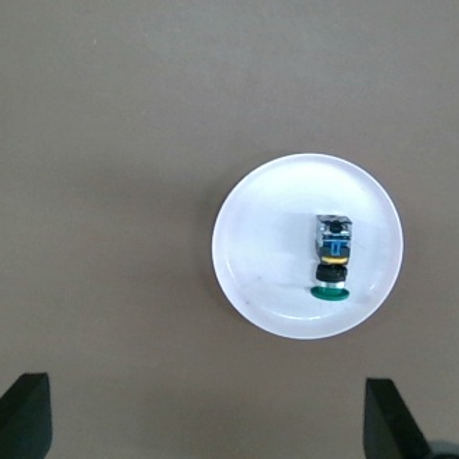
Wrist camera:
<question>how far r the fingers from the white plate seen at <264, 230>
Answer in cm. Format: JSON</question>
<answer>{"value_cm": 37.3}</answer>
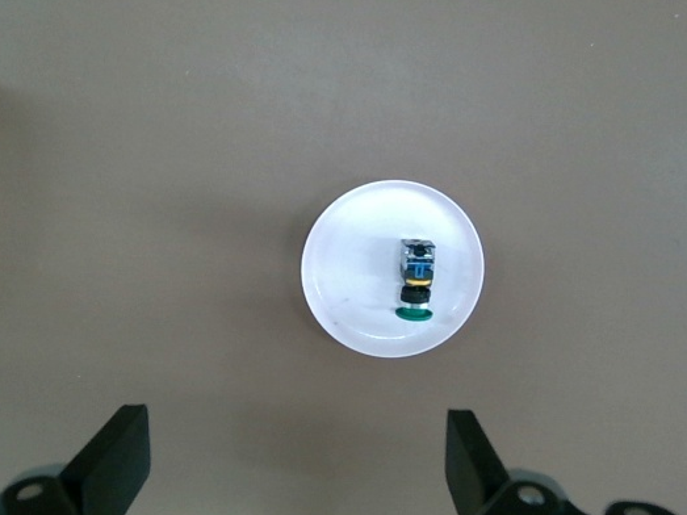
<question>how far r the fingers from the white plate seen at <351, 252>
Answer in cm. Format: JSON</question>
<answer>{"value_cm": 37.0}</answer>
